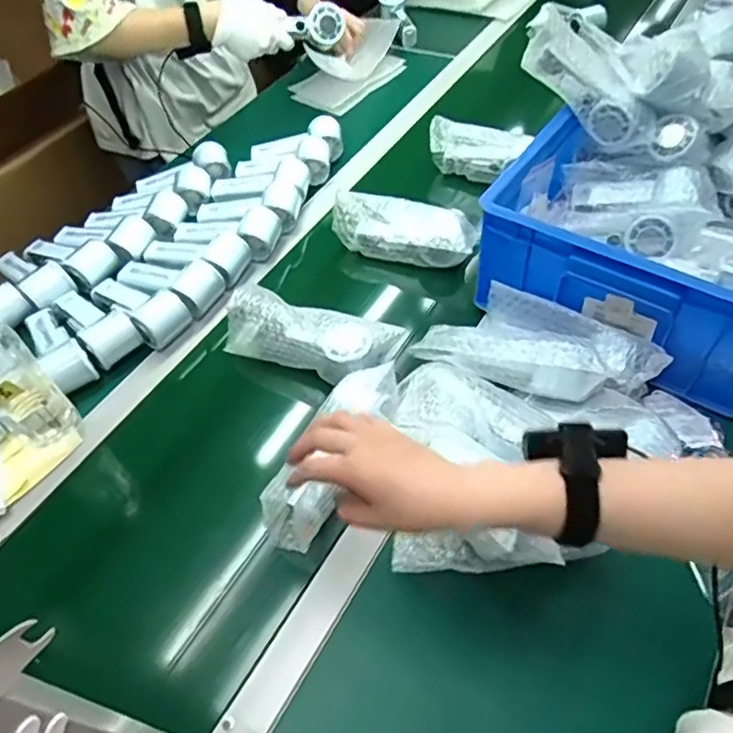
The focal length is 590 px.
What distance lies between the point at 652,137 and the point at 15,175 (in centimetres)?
103.8

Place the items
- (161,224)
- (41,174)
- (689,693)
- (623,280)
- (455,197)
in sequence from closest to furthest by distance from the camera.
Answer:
(689,693)
(623,280)
(161,224)
(455,197)
(41,174)

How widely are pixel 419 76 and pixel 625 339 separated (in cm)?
89.6

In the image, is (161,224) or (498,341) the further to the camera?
(161,224)

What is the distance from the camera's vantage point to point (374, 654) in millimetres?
553

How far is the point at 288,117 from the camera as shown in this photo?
115.8 cm

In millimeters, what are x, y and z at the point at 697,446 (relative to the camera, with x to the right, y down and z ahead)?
(339, 82, 604)

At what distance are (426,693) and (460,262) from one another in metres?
0.521

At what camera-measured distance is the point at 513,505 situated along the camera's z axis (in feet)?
1.254

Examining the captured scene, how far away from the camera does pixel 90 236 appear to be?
85.9cm

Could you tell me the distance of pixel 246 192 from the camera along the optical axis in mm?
930

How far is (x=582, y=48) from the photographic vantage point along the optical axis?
2.382 feet

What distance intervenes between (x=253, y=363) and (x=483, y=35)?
3.127 feet

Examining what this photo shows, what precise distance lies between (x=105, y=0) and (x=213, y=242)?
0.365 meters

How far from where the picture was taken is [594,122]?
72.8 cm

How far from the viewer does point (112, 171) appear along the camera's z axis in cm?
116.2

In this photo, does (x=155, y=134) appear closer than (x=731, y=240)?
No

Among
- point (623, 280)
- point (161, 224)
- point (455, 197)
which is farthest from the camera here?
point (455, 197)

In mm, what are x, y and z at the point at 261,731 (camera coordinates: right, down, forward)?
(-89, 307, 497)

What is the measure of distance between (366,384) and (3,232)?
83.2cm

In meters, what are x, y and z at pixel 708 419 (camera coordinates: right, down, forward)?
(0.370, 0.058, 0.639)

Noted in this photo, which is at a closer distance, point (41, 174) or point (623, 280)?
point (623, 280)

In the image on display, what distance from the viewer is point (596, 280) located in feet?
2.009
